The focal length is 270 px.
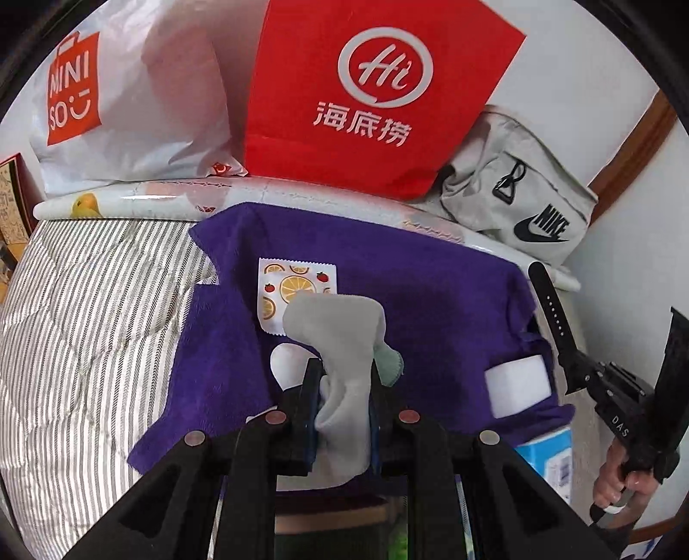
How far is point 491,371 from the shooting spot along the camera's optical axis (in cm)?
21.8

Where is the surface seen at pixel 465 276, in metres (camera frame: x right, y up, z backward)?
(0.137, 0.025, -0.268)

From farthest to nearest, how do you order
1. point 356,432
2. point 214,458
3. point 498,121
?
1. point 498,121
2. point 356,432
3. point 214,458

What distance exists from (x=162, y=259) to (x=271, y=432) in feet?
0.637

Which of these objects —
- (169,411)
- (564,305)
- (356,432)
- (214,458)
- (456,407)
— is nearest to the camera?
(214,458)

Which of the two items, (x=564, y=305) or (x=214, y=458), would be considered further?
(x=564, y=305)

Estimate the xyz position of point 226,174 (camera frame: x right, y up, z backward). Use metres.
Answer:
(-0.120, 0.131, -0.238)

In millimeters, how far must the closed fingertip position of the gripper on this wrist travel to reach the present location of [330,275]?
105

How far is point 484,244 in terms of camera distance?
0.917ft

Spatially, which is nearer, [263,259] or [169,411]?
[169,411]

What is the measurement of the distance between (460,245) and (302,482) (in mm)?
261

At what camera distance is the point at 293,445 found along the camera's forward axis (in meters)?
0.068

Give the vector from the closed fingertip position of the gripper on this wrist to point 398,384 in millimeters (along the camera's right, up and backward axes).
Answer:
(46, -33, -68)

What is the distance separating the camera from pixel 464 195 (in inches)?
11.94

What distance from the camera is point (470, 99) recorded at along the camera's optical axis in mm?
184

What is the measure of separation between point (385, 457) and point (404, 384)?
14.3 cm

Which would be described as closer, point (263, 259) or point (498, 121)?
point (263, 259)

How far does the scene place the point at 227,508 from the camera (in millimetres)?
40

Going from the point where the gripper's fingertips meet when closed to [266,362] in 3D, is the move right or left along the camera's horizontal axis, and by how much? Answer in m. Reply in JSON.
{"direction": "left", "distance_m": 0.047}

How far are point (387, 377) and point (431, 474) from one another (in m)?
0.077

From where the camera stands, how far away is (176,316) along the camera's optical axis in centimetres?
17.4

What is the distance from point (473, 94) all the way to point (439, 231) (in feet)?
0.515

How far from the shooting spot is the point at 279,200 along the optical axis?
20.7 centimetres

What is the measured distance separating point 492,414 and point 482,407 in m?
0.016

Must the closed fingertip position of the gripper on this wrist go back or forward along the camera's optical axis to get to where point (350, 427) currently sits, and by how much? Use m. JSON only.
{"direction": "back", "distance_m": 0.049}

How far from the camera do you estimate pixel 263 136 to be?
0.224m

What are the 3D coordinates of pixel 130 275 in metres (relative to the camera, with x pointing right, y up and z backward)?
(-0.180, 0.020, -0.172)
